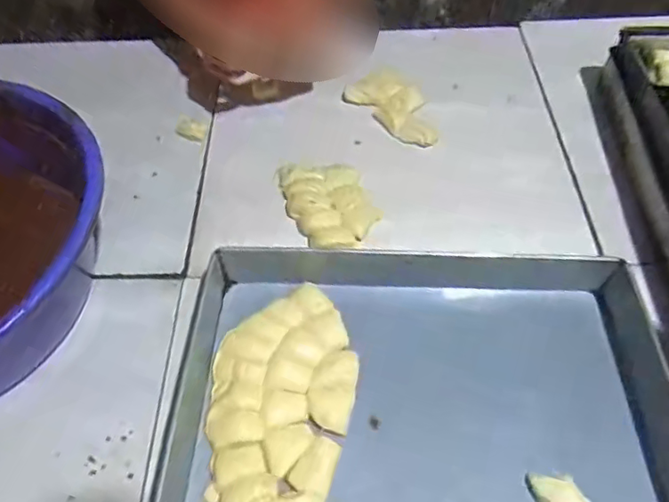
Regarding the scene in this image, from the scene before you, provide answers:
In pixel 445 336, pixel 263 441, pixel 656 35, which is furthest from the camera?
pixel 656 35

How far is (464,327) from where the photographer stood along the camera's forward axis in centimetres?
57.0

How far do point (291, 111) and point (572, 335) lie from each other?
1.654 ft

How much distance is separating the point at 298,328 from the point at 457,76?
0.49 metres

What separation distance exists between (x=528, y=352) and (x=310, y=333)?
0.22 m

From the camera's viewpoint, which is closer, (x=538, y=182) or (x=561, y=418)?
(x=561, y=418)

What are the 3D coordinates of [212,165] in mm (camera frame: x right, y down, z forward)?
(-173, -120, 774)

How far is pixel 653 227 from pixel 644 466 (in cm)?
29.0

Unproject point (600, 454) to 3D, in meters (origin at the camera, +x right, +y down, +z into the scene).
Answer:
(0.248, 0.190, 0.519)

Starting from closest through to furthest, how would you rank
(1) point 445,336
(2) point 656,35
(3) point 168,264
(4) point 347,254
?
(1) point 445,336 → (4) point 347,254 → (3) point 168,264 → (2) point 656,35

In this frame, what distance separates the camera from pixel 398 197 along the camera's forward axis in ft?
2.67

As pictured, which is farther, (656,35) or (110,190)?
(656,35)

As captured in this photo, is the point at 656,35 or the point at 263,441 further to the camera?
the point at 656,35

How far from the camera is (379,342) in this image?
23.16 inches

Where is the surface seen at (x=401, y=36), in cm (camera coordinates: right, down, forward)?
(11.0, -35.4, 90.9)

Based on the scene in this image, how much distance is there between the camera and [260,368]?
562 mm

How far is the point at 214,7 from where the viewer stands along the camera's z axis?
0.84 m

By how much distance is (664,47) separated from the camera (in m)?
0.76

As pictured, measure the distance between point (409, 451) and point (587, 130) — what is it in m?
0.56

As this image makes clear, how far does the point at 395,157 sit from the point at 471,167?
0.11 metres

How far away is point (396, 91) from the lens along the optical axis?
810mm

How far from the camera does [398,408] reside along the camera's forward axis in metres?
0.55

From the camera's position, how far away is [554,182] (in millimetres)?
755
